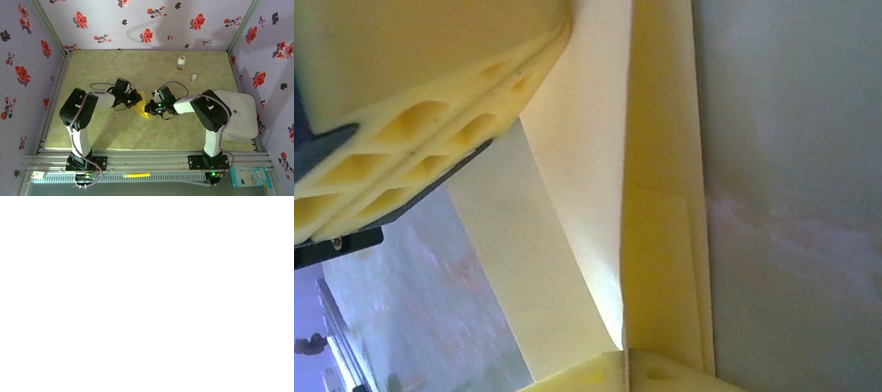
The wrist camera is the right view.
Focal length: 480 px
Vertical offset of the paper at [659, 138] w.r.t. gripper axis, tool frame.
up 4.7 cm
